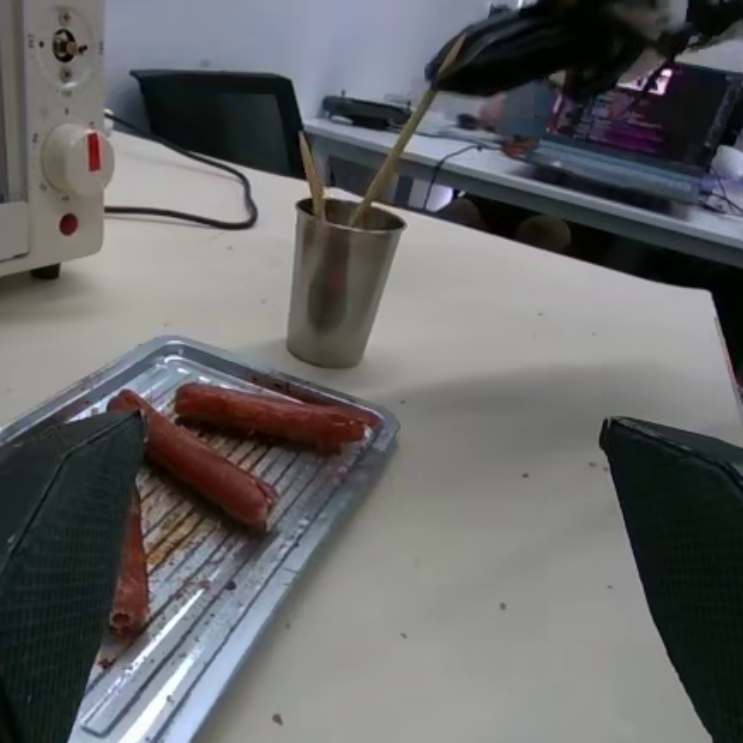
Give me the width of the cup, please. -> ~5.3 cm
Measure longest side of the cup. -> ~10.1 cm
